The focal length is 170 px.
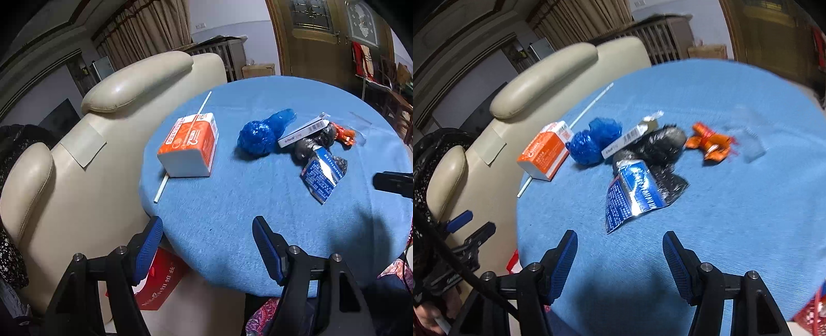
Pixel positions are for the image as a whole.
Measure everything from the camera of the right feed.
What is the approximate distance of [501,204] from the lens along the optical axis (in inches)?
21.90

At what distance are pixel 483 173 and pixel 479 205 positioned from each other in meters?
0.13

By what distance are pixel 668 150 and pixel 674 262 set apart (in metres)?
0.17

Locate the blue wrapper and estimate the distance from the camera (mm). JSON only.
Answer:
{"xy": [632, 192], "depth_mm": 219}

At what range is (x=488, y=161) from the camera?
19.22 inches

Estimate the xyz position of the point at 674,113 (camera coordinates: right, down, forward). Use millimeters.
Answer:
(117, -120, 342)

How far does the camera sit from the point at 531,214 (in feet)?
1.03

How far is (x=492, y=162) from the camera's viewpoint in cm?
50.2

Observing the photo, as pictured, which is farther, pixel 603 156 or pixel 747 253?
pixel 603 156

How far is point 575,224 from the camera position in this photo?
0.25m

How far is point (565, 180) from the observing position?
1.112 ft

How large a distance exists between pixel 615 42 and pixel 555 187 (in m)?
0.84

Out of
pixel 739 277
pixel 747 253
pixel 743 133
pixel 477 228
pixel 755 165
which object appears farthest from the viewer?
pixel 477 228

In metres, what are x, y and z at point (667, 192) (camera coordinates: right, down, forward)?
(0.062, 0.030, 0.213)

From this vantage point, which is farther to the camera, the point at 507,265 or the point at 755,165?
the point at 507,265

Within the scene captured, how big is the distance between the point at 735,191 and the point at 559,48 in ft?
14.87

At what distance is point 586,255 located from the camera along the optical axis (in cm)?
20.6

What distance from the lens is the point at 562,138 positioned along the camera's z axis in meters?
0.38
